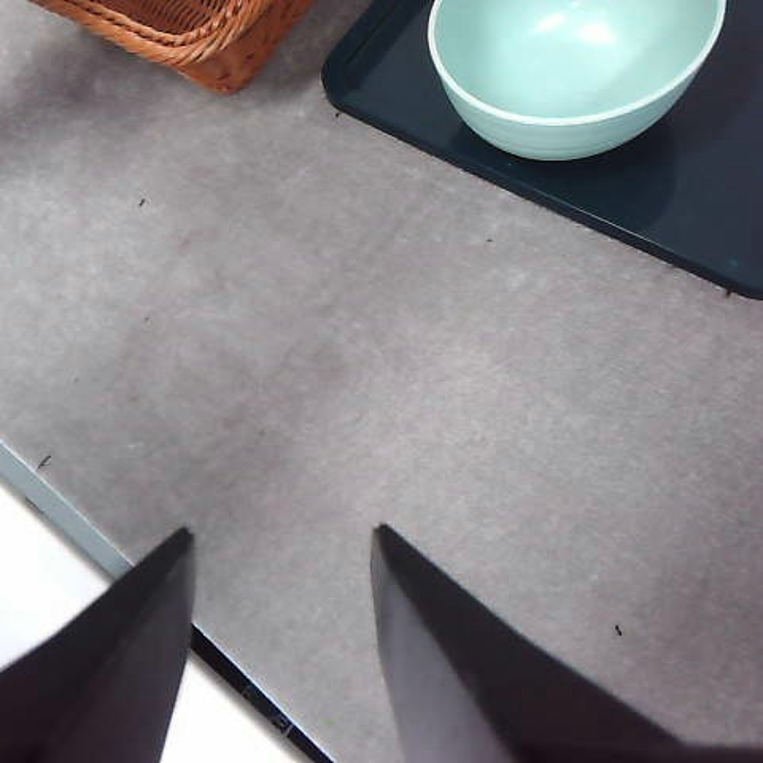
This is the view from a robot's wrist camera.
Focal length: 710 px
Q: Is the basket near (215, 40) beyond where the jaws end up after a 700 mm advance along their pointing direction?
A) Yes B) No
A: B
Q: Question for the scene: gripper goes 720 mm ahead in its facing direction — is the teal bowl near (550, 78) still beyond it?
A) No B) Yes
A: A
Q: Distance from the jaw tips to the dark tray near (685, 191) along the approach axis?
A) 330 mm B) 231 mm
A: B
Q: Shift needed to aim at the basket, excluding any forward motion?
A) 33 mm to the left / 100 mm up B) 33 mm to the right / 100 mm up C) 33 mm to the left / 100 mm down D) 33 mm to the right / 100 mm down
A: A
